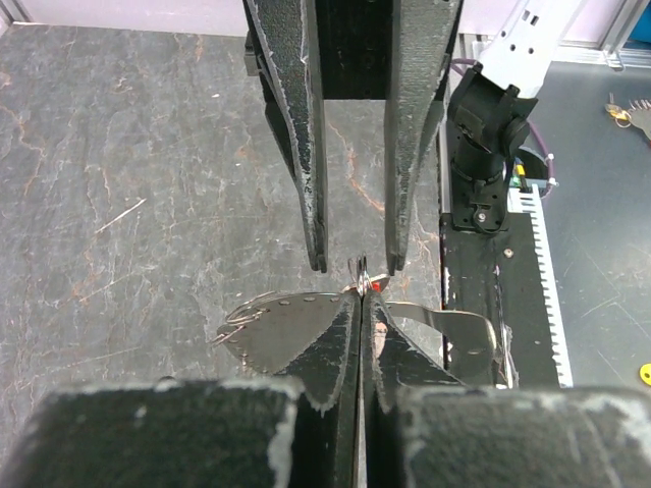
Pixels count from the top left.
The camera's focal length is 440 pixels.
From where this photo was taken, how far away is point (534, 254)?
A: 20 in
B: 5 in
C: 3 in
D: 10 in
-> A: 20 in
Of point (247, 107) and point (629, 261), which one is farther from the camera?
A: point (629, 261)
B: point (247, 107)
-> B: point (247, 107)
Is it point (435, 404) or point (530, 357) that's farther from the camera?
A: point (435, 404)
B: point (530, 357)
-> B: point (530, 357)
